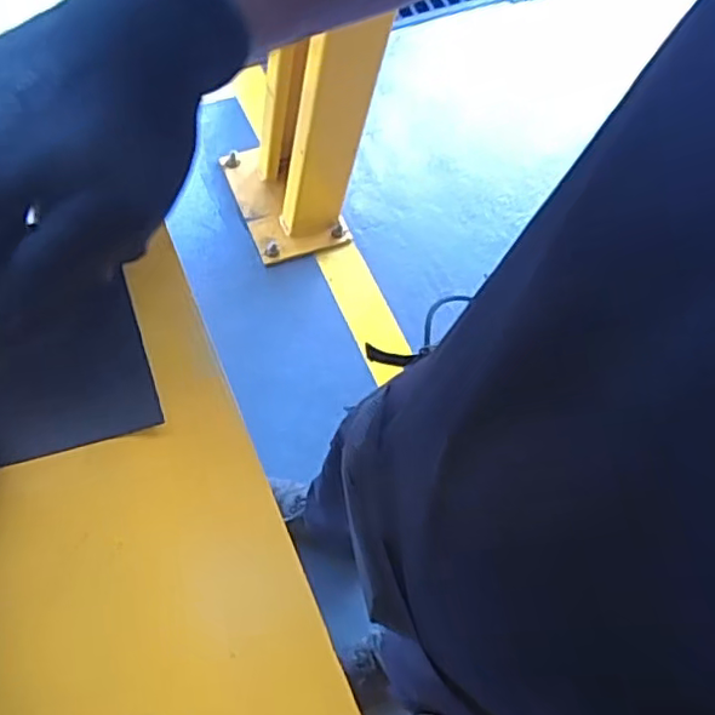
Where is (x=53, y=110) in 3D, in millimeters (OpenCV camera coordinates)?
(-100, -81, 207)

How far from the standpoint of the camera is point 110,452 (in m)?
0.215

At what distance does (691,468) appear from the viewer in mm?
251

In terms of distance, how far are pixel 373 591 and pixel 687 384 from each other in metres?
0.399

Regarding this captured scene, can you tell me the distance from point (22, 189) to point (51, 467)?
3.61 inches

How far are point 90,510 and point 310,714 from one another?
0.297 feet

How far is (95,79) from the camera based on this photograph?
212mm

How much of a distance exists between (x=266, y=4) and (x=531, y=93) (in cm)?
180.2

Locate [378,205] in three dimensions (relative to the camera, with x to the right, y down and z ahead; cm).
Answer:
(2.2, -38.1, 179.8)

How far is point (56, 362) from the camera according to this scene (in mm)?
221

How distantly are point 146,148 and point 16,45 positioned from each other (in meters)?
0.062

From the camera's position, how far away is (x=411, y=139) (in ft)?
6.167

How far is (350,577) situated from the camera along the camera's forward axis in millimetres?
1297

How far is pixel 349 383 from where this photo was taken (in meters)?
1.550

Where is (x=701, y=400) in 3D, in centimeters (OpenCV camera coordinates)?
(9.8, 1.4, 24.2)

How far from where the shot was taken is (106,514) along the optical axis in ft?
0.678

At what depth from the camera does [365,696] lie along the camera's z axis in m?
1.275
